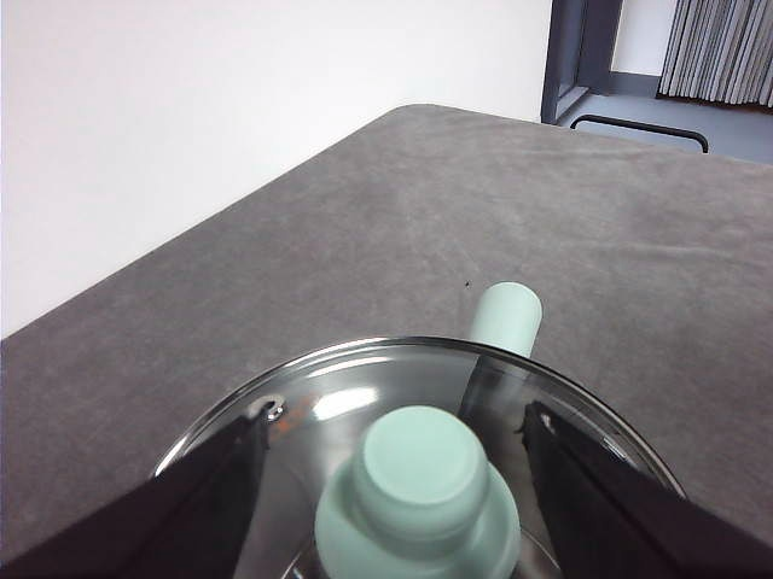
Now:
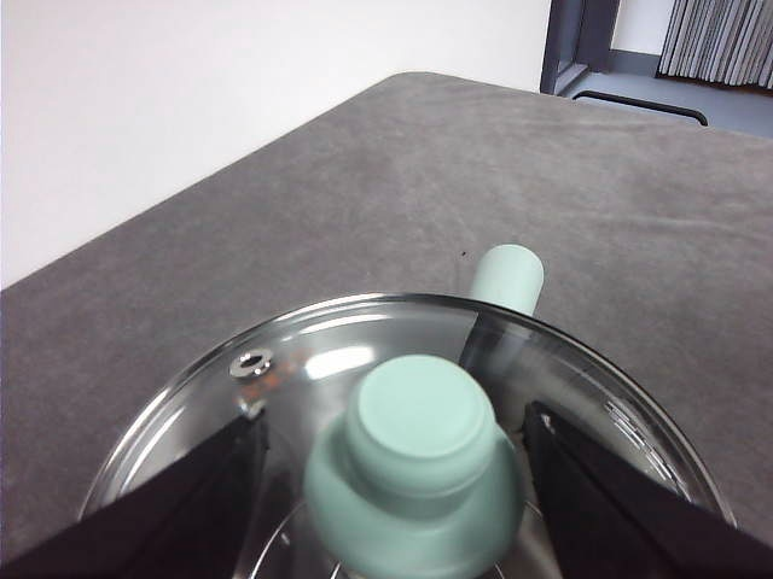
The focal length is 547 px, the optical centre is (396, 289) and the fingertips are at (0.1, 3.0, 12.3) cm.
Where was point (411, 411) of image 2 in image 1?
[412, 460]
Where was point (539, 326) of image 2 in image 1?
[536, 367]
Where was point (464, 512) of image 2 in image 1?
[463, 550]
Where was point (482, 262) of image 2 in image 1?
[482, 300]
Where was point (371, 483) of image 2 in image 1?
[377, 527]
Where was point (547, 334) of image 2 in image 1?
[544, 375]
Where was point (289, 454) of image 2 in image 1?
[301, 492]
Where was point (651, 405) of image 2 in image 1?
[641, 443]
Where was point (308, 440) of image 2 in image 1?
[319, 479]
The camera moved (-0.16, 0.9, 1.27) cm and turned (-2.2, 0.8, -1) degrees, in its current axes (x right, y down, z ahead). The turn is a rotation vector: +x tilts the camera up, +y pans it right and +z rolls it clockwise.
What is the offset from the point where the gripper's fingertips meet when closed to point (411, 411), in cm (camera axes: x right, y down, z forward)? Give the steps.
In image 1: (412, 460)
Lens distortion: small
Without the rotation = (412, 460) rotated by (2.2, -0.8, 1) degrees = (401, 437)
Shift in y = 437 - 411 = 26 px
Pixels from centre = 437 - 289 = 148 px
Depth = (focal length × move down - pixels from centre × move ahead) / shift = (547 × 0.9 - 148 × 1.27) / 26 = (492.3 - 187.96) / 26 = 304.34 / 26 = 11.7 cm
Right of the camera = (x - centre x) × depth / focal length = (411 - 396) × 11.7 / 547 = 0.3 cm
Down from the camera = (y - centre y) × depth / focal length = (411 - 289) × 11.7 / 547 = 2.6 cm
From the fingertips = (right, down, depth) - fingertips = (0.3, 2.6, 11.7) - (0.1, 3.0, 12.3) = (0.2, -0.4, -0.6) cm
Would closing now pinch that exact spot? yes
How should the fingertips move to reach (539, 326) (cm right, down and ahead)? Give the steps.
In image 1: (536, 367)
Lens distortion: small
Without the rotation = (536, 367) rotated by (2.2, -0.8, 1) degrees = (526, 348)
Shift in y = 348 - 326 = 22 px
Pixels from centre = 348 - 289 = 59 px
Depth = (focal length × move down - pixels from centre × move ahead) / shift = (547 × 0.9 - 59 × 1.27) / 22 = (492.3 - 74.93) / 22 = 417.37 / 22 = 19.0 cm
Right of the camera = (x - centre x) × depth / focal length = (539 - 396) × 19.0 / 547 = 5.0 cm
Down from the camera = (y - centre y) × depth / focal length = (326 - 289) × 19.0 / 547 = 1.3 cm
From the fingertips = (right, down, depth) - fingertips = (5.0, 1.3, 19.0) - (0.1, 3.0, 12.3) = (4.9, -1.7, 6.7) cm
Would closing now pinch that exact spot? no
